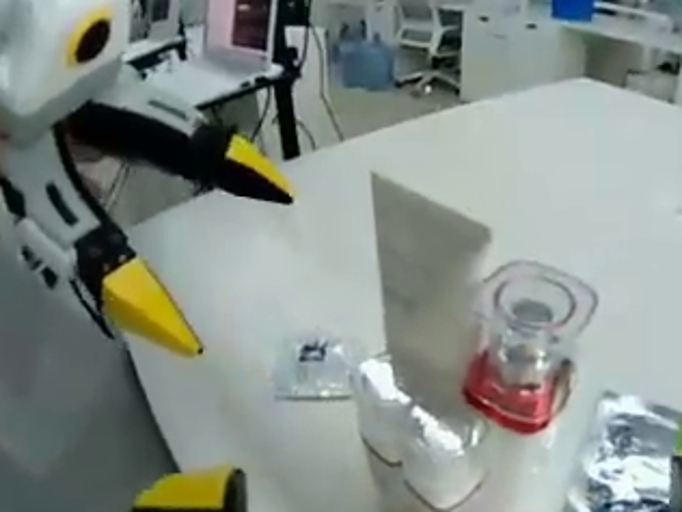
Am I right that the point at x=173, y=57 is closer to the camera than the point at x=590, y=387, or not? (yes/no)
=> no
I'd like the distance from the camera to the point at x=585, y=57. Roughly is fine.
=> 241cm
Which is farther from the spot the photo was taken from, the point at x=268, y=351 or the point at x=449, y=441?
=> the point at x=268, y=351
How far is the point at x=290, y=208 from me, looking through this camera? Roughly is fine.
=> 56cm
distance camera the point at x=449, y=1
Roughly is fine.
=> 291cm
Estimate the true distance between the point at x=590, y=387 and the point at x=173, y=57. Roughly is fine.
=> 159cm
